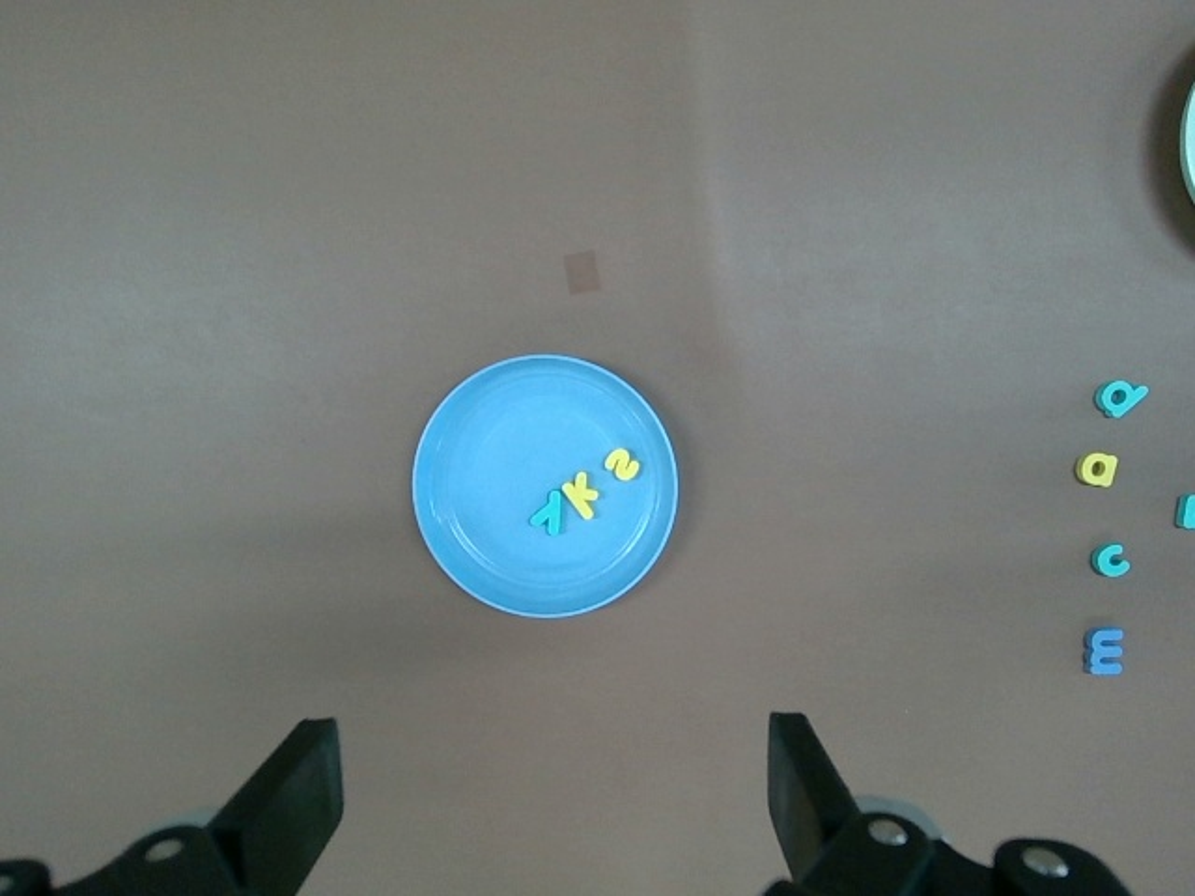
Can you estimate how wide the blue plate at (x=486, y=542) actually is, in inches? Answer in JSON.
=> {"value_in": 7.8}
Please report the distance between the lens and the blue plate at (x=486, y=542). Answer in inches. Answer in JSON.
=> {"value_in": 22.0}
